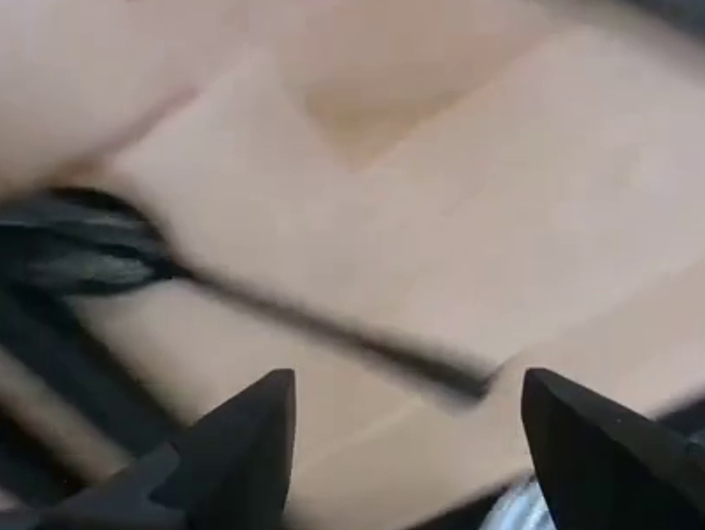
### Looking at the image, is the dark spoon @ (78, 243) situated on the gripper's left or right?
Left.

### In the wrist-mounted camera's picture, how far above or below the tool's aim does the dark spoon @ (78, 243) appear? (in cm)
Up: 1.3 centimeters.

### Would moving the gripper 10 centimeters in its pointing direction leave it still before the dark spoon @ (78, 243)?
Nope.

